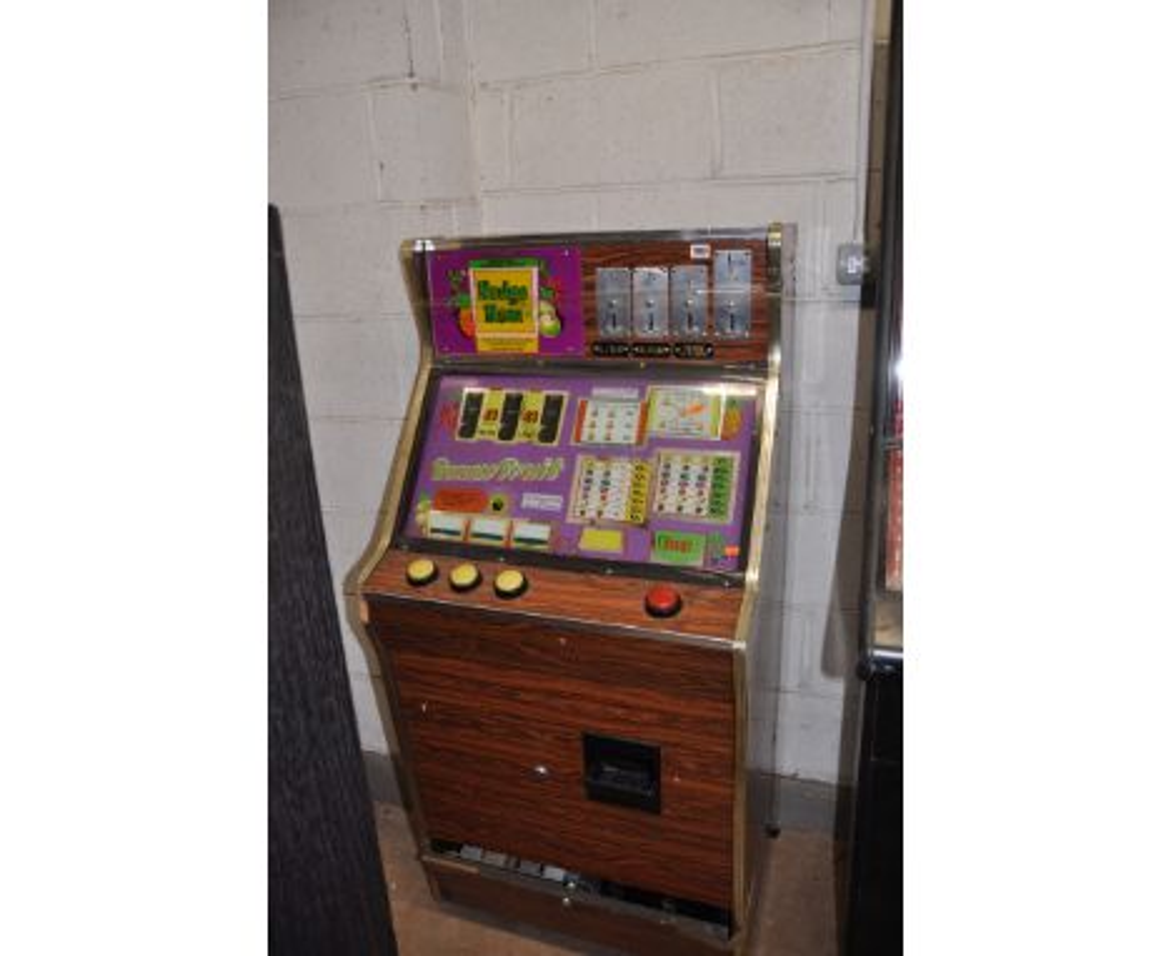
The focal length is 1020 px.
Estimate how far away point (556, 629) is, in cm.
165.0
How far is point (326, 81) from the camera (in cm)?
199.8
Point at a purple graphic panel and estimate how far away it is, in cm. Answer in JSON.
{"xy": [589, 469], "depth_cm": 175.0}
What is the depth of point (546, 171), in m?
2.065
